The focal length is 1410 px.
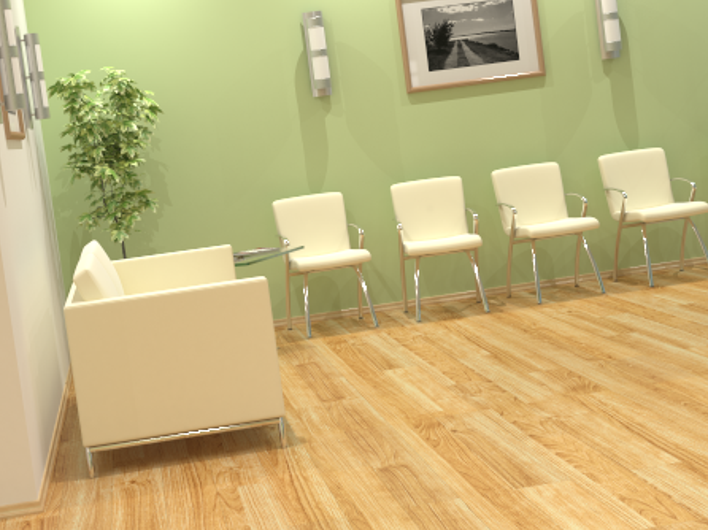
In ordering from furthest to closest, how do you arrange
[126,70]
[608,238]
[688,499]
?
[608,238] → [126,70] → [688,499]

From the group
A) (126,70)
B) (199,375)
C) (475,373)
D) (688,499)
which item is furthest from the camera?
(126,70)

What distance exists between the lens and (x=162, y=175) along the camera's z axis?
954cm

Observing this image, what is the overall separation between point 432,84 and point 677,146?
1833 millimetres

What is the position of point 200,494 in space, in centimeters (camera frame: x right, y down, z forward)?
(-60, 89, 549)

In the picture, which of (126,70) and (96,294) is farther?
(126,70)

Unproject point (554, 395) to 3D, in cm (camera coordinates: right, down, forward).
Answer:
(91, 59, 647)

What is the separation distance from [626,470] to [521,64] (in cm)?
524

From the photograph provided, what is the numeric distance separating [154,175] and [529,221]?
2.59 meters

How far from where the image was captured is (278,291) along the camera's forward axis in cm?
974

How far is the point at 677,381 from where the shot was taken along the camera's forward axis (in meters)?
6.46

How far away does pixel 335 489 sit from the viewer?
5.32 meters

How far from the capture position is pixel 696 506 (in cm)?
459

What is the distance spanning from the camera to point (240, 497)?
17.6 feet

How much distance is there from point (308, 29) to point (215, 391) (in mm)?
4100

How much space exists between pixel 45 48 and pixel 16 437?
4476 mm

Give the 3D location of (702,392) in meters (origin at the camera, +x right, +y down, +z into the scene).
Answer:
(1.50, 0.55, 6.18)

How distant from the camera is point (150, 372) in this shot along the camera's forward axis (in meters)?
5.97

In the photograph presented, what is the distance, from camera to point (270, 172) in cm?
966

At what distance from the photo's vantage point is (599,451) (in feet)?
17.8

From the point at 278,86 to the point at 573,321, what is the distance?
2671 millimetres

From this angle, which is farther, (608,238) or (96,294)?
(608,238)
